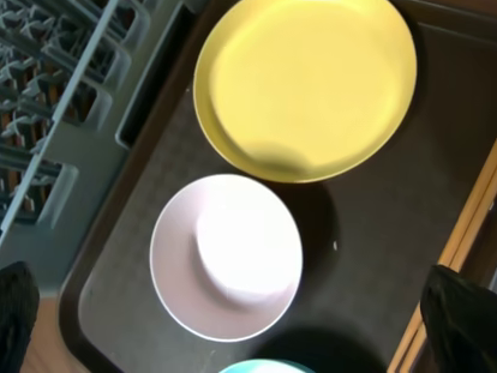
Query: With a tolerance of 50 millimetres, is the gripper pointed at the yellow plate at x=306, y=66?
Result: No
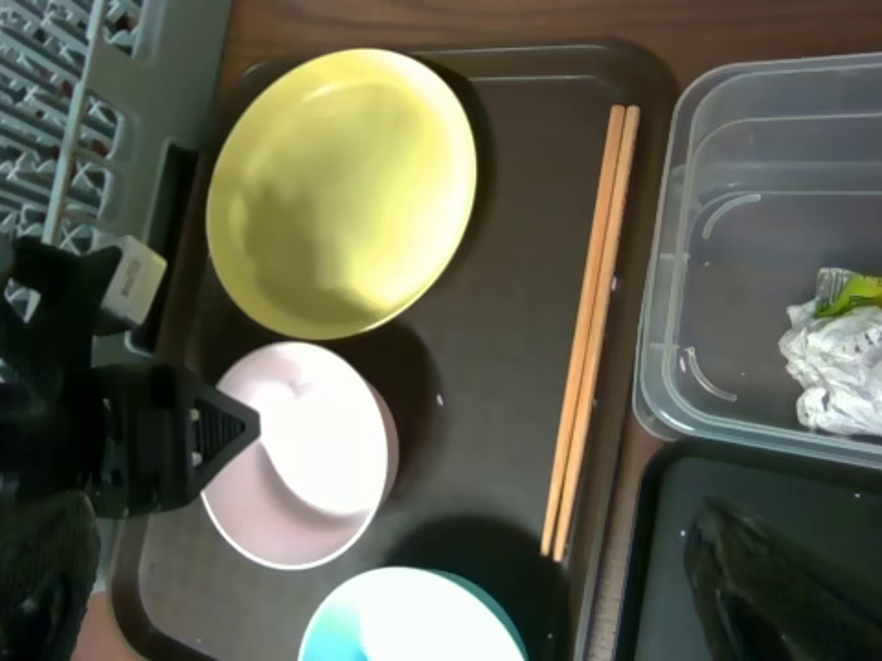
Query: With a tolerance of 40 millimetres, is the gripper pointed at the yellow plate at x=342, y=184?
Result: Yes
